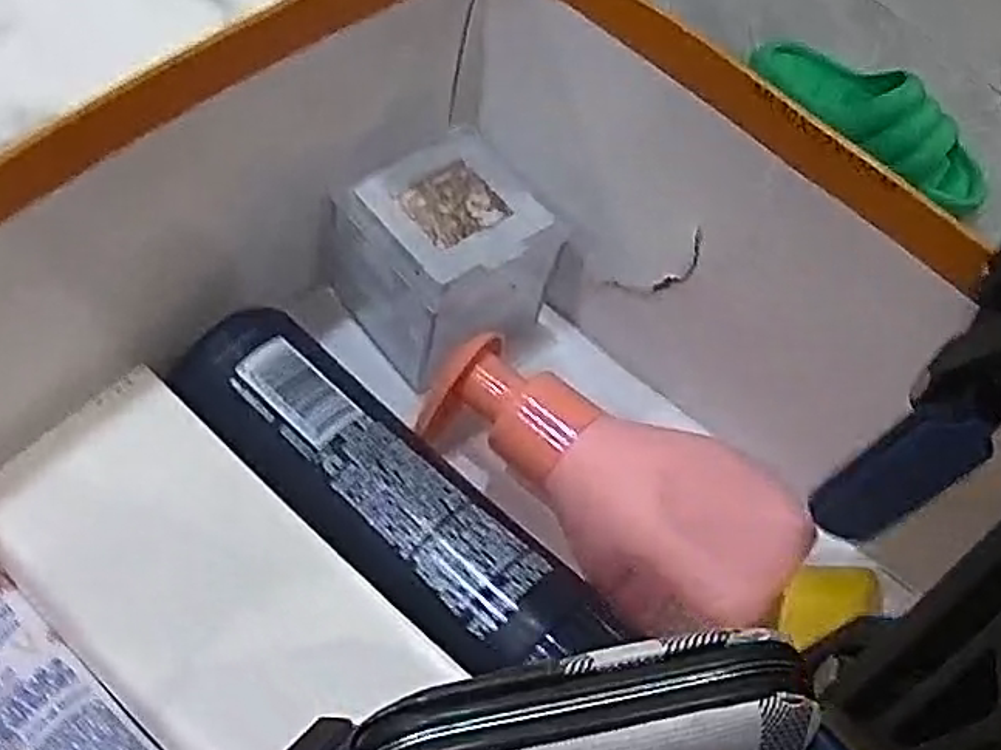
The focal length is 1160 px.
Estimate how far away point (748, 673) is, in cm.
13.1
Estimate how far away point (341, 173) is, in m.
0.28
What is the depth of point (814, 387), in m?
0.30
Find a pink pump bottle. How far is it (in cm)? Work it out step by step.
Location: (683, 532)
Edge pixels: (432, 387), (780, 596)
Apparent size = sqrt((780 - 432)^2 + (596 - 387)^2) = 406 px
Actual size: about 11.0 cm
Distance = focal length * actual size / apparent size = 1160 * 11.0 / 406 = 31.4 cm
